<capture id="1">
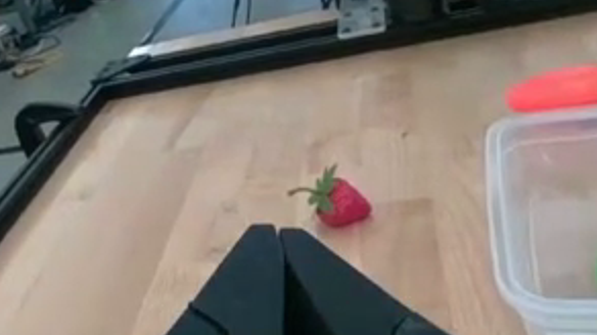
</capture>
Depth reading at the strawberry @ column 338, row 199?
around 0.446 metres
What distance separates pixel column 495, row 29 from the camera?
around 0.677 metres
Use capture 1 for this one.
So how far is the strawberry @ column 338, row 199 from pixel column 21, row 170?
around 0.334 metres
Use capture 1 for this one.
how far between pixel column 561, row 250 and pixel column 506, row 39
around 0.318 metres
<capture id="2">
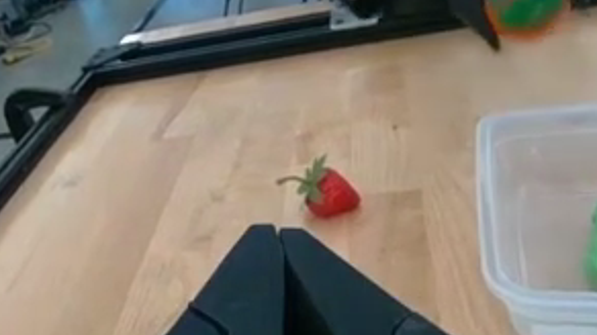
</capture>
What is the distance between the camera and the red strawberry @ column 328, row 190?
around 0.446 metres
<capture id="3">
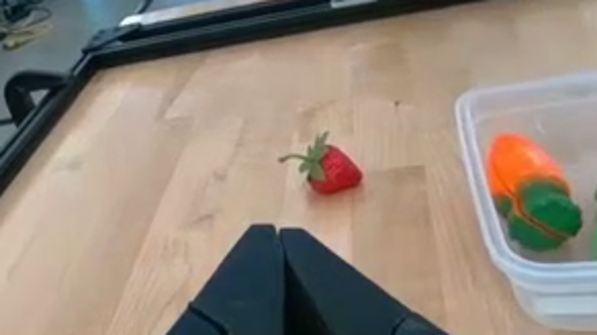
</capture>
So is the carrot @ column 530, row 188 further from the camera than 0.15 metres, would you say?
yes
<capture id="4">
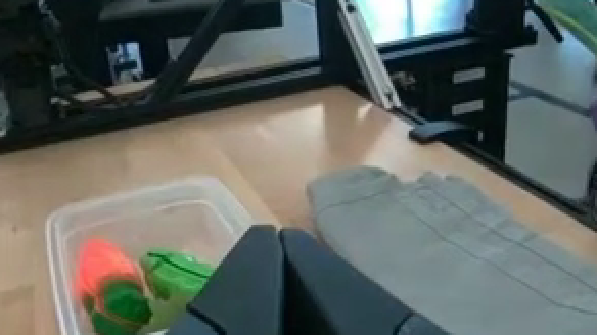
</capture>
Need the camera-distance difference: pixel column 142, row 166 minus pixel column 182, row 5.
around -0.414 metres
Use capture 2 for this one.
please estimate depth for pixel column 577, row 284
around 0.360 metres
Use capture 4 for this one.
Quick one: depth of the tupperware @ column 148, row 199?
around 0.449 metres
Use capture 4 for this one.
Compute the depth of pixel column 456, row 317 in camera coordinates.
around 0.366 metres
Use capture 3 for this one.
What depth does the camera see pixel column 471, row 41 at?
around 0.600 metres
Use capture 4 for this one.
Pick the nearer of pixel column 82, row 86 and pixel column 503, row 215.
pixel column 503, row 215
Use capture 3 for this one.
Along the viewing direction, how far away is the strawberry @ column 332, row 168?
around 0.442 metres
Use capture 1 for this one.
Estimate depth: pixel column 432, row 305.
around 0.372 metres
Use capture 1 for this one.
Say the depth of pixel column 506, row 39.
around 0.652 metres
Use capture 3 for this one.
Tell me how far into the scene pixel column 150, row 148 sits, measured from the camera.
around 0.559 metres
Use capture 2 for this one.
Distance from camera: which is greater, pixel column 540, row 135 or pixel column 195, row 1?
pixel column 195, row 1
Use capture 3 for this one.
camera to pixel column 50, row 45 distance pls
around 3.561 metres
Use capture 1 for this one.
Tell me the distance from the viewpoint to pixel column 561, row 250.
around 0.387 metres
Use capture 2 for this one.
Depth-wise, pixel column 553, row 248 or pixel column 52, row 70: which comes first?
pixel column 553, row 248
